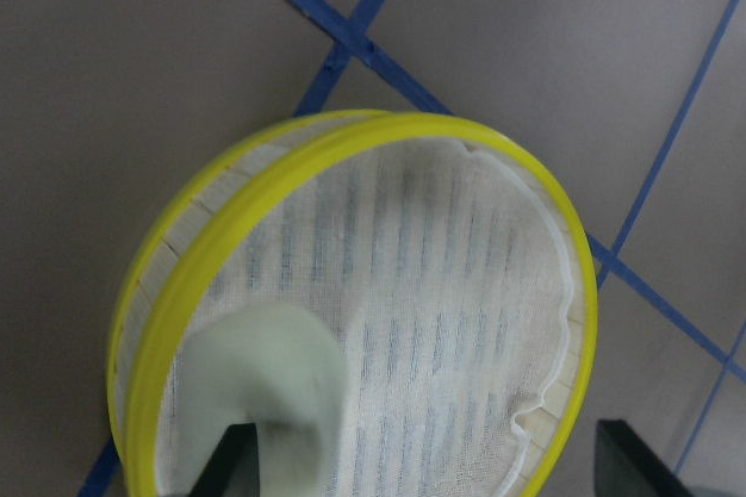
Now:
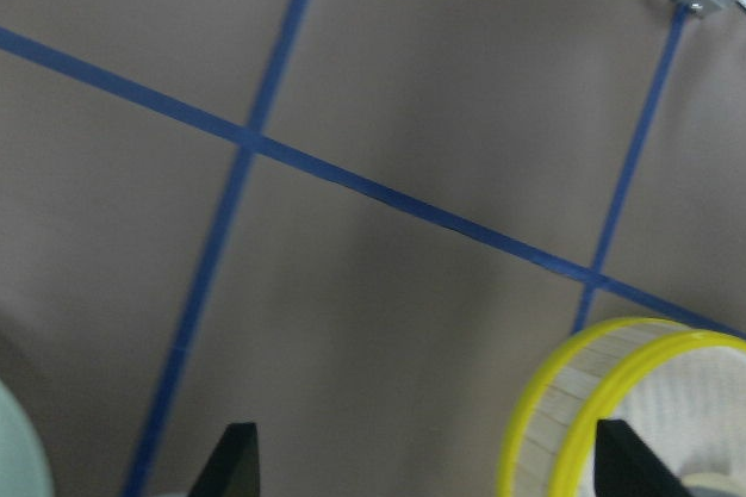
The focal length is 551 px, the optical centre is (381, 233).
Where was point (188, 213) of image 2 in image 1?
out of view
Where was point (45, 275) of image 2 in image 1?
out of view
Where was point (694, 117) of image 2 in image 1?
out of view
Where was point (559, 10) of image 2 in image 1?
out of view
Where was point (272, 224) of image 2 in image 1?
out of view
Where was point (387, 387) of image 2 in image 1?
out of view
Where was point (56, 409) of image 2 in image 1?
out of view
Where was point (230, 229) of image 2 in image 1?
out of view
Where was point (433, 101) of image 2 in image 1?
out of view
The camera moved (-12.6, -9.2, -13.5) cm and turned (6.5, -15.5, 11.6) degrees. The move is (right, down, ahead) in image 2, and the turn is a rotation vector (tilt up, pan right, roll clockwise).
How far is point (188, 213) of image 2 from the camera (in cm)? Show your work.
Same point in image 1: out of view, so can't triangulate
Depth ≈ 29.6 cm
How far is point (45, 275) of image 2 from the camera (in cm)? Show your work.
Same point in image 1: out of view, so can't triangulate
Depth ≈ 27.5 cm
